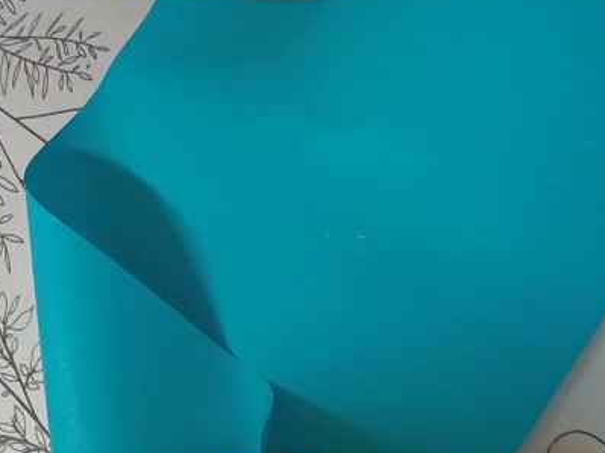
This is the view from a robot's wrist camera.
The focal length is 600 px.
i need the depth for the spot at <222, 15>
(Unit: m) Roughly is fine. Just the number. 0.11
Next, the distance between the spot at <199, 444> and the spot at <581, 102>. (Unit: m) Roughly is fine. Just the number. 0.08
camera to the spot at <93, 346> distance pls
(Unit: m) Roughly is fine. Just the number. 0.10
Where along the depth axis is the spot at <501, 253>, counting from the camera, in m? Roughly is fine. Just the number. 0.09
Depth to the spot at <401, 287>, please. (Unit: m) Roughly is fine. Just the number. 0.09
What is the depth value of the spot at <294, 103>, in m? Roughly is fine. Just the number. 0.10
